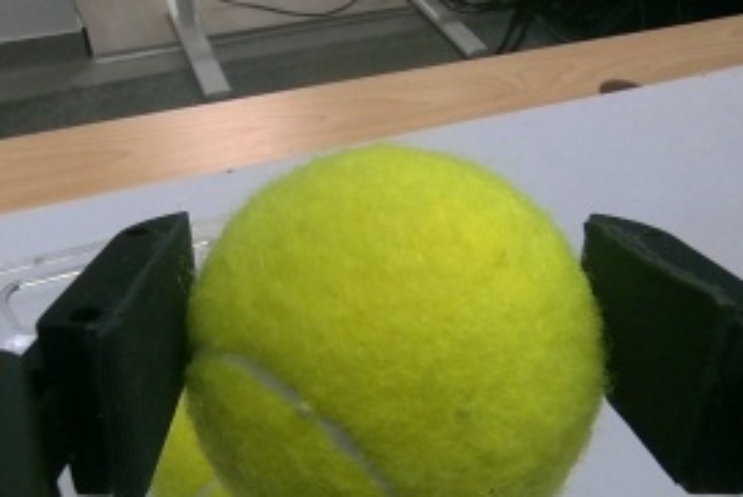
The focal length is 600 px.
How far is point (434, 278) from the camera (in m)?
0.083
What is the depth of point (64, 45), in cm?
161.8
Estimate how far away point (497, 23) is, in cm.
196.9
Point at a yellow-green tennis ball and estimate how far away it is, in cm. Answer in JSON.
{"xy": [393, 372], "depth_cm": 8.1}
